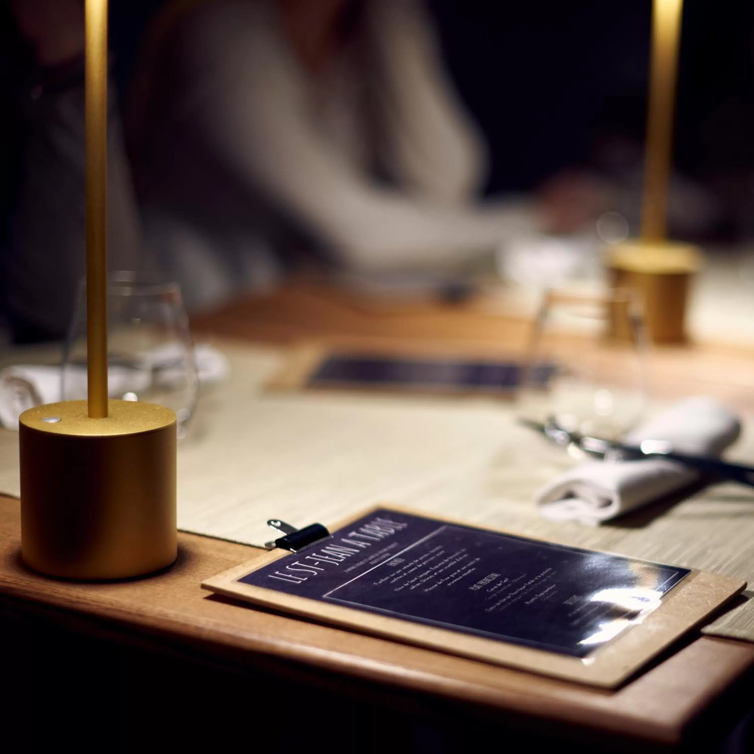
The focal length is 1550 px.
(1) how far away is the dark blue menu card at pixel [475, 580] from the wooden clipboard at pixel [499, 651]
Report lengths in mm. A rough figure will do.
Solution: The vector from the wooden clipboard at pixel [499, 651] to the dark blue menu card at pixel [475, 580] has a length of 90 mm.
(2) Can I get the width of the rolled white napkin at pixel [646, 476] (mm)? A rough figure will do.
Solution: The rolled white napkin at pixel [646, 476] is roughly 46 mm across.
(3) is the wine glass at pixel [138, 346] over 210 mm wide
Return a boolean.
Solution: false
